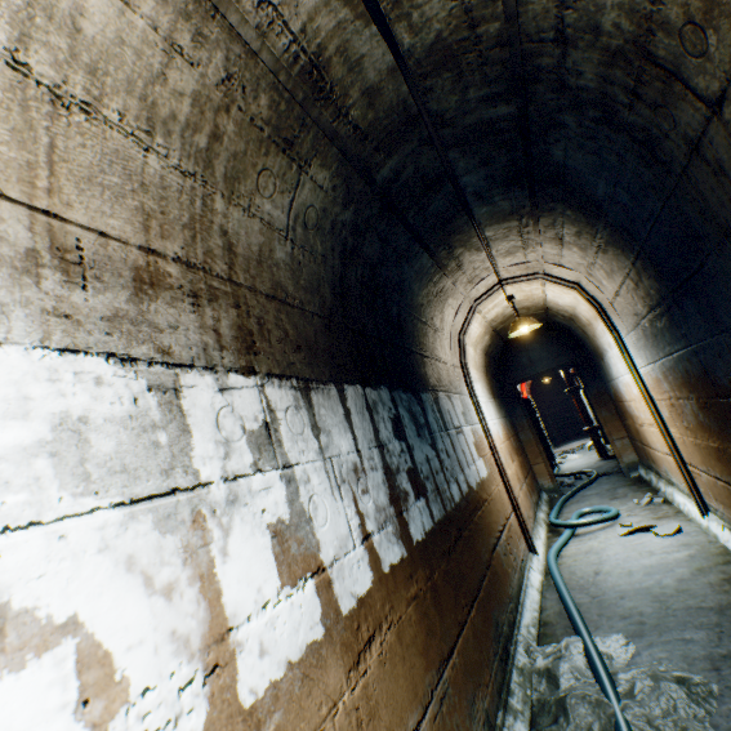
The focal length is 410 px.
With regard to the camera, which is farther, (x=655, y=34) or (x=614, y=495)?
(x=614, y=495)

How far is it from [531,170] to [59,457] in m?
2.79

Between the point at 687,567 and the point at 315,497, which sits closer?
the point at 315,497

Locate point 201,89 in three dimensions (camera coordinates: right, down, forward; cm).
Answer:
(-53, -90, 132)

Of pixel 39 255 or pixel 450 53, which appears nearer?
pixel 39 255

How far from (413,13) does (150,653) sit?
2.12m

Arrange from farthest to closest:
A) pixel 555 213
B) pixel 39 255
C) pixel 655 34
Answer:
pixel 555 213 > pixel 655 34 > pixel 39 255

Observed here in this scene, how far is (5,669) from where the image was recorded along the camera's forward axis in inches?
25.2

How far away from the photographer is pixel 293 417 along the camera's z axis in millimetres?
1525

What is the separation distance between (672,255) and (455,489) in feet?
6.41

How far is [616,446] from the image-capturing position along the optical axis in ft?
23.5

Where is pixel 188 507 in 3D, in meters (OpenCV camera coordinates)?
(-0.42, 0.34, 1.01)

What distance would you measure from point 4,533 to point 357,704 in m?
1.09

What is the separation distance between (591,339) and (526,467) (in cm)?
239

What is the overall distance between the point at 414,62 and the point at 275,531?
194cm

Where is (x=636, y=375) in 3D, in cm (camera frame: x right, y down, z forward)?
(277, 10, 415)

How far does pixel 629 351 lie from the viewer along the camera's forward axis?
13.6ft

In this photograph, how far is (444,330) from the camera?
4.35m

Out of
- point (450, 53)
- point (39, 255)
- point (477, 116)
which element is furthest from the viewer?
point (477, 116)

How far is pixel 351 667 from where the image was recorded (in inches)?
51.2

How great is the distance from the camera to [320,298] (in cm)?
205

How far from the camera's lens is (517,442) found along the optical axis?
7.23 metres

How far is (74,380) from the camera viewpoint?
879 millimetres
